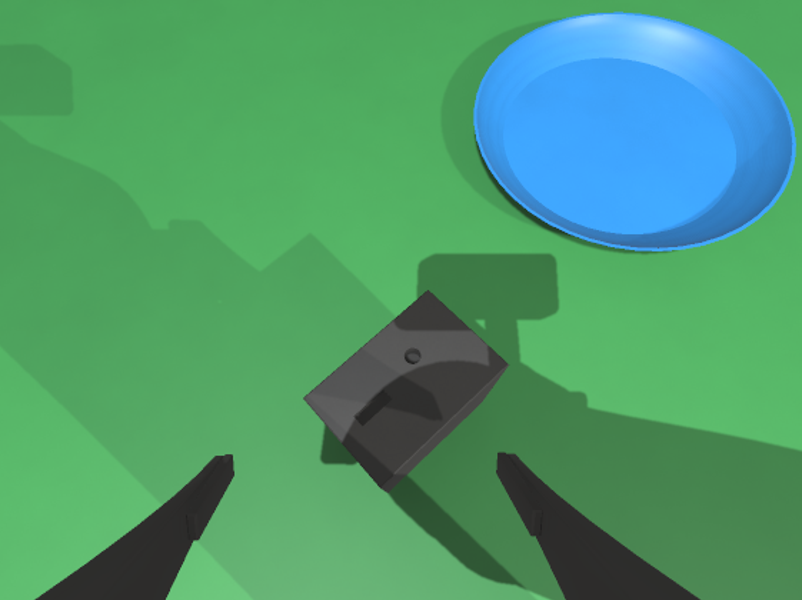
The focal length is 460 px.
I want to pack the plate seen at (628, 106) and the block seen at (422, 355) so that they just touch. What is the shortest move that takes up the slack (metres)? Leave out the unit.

0.088

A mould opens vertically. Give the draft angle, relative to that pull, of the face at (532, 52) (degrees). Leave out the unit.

50

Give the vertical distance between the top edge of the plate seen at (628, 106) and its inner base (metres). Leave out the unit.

0.015

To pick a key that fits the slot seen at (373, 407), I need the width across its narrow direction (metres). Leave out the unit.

0.005

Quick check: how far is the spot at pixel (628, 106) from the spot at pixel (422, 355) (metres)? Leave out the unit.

0.231

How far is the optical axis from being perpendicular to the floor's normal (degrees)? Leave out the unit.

65

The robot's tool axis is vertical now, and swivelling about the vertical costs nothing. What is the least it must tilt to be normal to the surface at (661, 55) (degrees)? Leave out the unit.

36

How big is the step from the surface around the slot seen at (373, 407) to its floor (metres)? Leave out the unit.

0.003

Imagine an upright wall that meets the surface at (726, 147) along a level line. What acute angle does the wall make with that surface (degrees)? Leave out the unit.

90

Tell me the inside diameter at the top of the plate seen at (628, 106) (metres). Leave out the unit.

0.168

